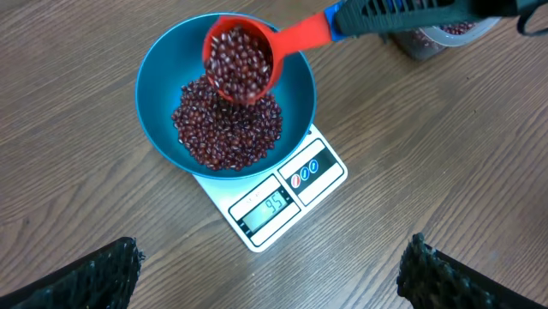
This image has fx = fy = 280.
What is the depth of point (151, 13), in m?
0.382
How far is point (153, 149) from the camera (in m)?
0.338
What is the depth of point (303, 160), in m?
0.337
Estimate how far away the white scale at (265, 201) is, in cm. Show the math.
Physical size ~ 15.1 cm
Opposite edges: (224, 217), (325, 140)
Apparent size = sqrt((325 - 224)**2 + (217 - 140)**2) = 127 px
Depth = focal length * physical size / apparent size = 280 * 15.1 / 127 = 33.3 cm
